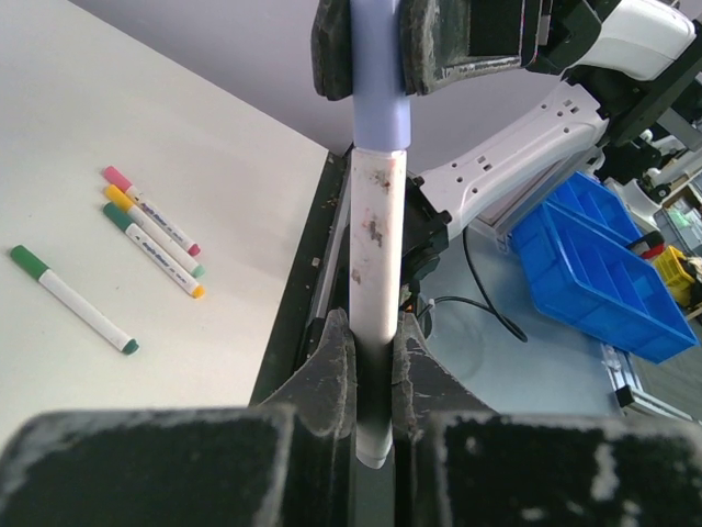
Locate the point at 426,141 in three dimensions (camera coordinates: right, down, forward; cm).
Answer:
(12.5, -20.2, 77.2)

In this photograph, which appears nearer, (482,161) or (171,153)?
(482,161)

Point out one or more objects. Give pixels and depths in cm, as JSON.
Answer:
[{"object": "green cap", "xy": [29, 261], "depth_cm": 38.5}, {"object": "white pen barrel", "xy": [374, 253], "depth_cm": 10.6}, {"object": "blue cap", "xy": [381, 89], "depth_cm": 9.4}]

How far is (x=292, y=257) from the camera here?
0.544m

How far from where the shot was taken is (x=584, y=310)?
727mm

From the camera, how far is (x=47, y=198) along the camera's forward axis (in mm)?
436

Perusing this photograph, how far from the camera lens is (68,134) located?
1.611ft

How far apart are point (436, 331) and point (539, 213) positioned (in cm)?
34.2

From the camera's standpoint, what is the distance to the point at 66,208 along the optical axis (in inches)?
17.27

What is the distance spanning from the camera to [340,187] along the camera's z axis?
683 millimetres

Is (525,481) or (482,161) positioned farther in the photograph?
(482,161)

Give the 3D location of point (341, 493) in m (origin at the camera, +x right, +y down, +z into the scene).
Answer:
(-0.001, 0.027, 0.056)

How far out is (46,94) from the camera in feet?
1.670

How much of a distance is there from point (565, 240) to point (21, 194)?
0.788m

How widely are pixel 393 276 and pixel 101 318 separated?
0.348 m

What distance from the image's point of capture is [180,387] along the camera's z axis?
1.279 feet

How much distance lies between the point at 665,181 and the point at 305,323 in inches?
47.39

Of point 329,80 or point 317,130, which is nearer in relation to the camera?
point 329,80
